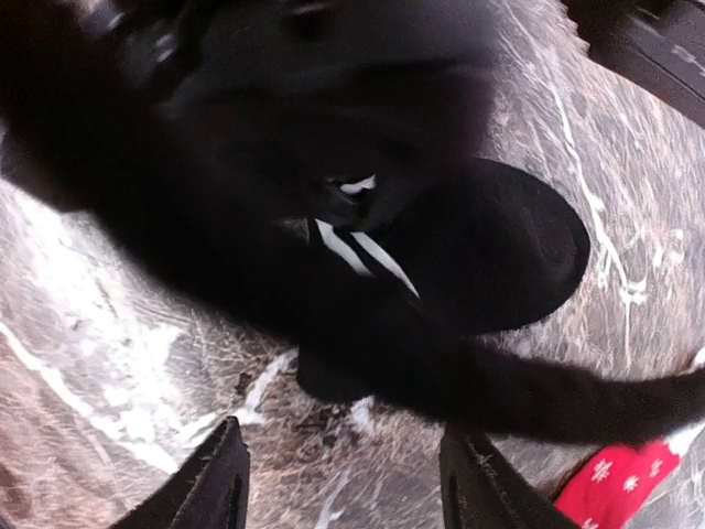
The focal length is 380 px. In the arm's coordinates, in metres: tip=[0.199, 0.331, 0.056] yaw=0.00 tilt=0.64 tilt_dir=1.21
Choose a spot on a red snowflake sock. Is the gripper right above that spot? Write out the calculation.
Red snowflake sock: at (618, 479)
Where the gripper would land: (315, 418)
Offset right in the picture ~ 0.186 m
Offset up in the picture ~ -0.072 m
Picture right, in the arm's axes = (cos(yaw), sin(yaw)) = (cos(0.00), sin(0.00)) = (1.000, 0.000)
Picture up, in the arm's axes = (-sin(yaw), cos(yaw)) = (0.000, 1.000)
Move = offset right * picture right + offset up * picture up = 0.186 * (1.000, 0.000) + (-0.072) * (0.000, 1.000) = (0.186, -0.072) m
New position = tip + move = (0.199, 0.331) + (0.186, -0.072) = (0.385, 0.259) m
Length of the move = sqrt(0.186**2 + (-0.072)**2) = 0.199 m
Lined up (within 0.02 m)? 0.199 >= 0.02, so no
